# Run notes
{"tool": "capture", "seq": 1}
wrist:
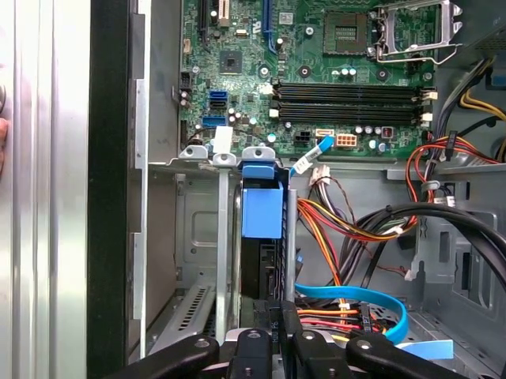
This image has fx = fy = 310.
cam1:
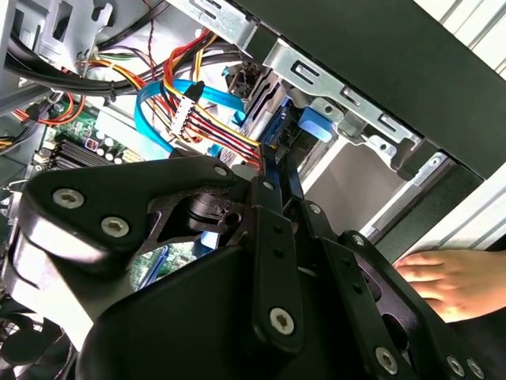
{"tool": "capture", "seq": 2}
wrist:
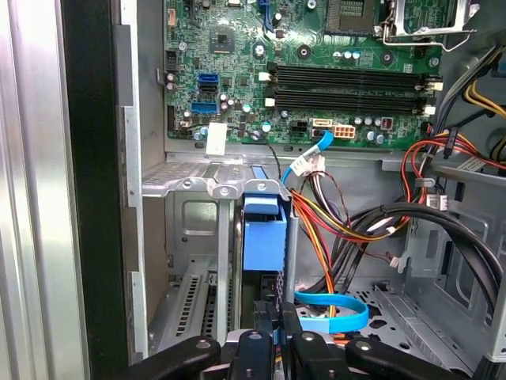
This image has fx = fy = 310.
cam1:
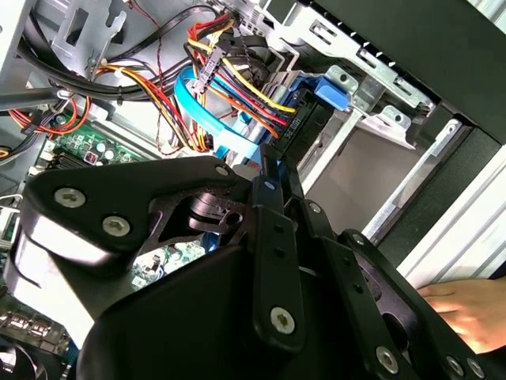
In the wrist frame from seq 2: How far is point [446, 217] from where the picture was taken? 9.2 inches.
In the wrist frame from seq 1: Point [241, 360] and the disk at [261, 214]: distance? 3.3 inches.
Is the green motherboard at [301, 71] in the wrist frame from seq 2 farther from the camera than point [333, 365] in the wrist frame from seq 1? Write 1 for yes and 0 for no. 1
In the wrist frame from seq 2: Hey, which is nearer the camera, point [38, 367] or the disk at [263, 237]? The disk at [263, 237].
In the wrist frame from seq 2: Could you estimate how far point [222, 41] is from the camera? 10.6 inches.
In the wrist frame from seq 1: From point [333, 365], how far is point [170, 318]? 7.1 inches.
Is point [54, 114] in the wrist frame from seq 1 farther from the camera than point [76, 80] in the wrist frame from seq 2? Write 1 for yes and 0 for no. 1
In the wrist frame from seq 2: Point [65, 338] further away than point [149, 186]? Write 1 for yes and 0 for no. 1
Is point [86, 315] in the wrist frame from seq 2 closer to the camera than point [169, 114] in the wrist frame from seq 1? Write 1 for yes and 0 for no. 1
